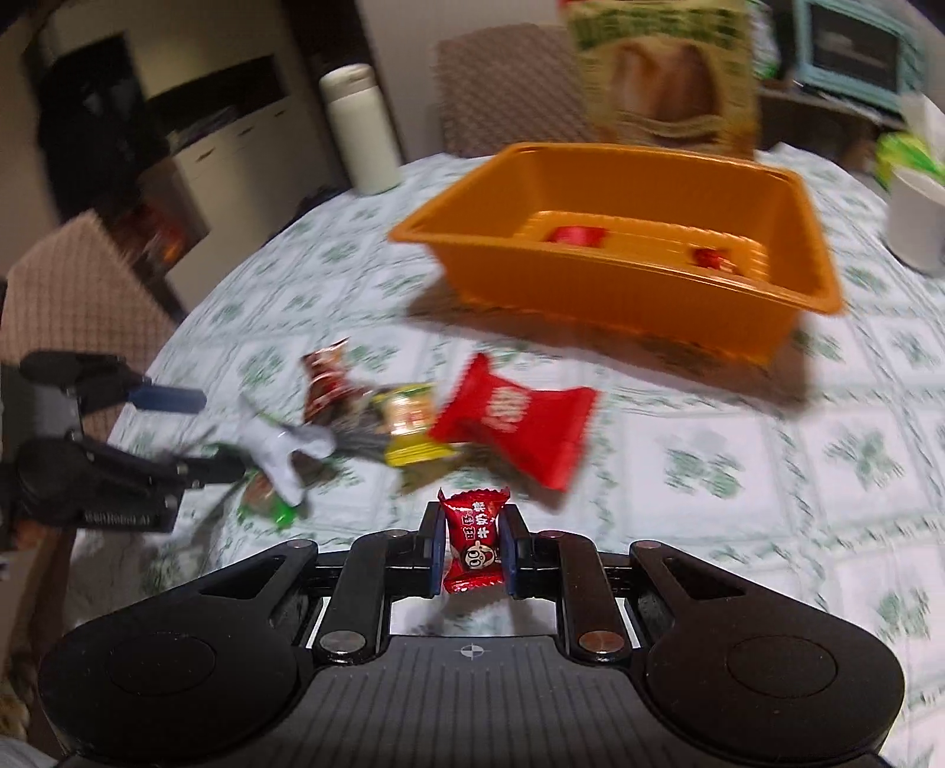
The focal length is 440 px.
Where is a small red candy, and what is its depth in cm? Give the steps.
Position in the image: (475, 540)
Opposite edges: (473, 489), (477, 588)
Size in the image = sqrt((477 - 473)**2 + (588 - 489)**2) = 99 px
Actual size ~ 3.1 cm
Depth = focal length * actual size / size in the image = 440 * 3.1 / 99 = 13.8 cm
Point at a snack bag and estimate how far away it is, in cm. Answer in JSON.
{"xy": [664, 70], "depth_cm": 30.8}
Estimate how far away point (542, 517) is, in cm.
19.6
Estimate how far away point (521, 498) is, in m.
0.205
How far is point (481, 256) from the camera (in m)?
0.262
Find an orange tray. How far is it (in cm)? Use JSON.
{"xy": [613, 296], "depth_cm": 24.0}
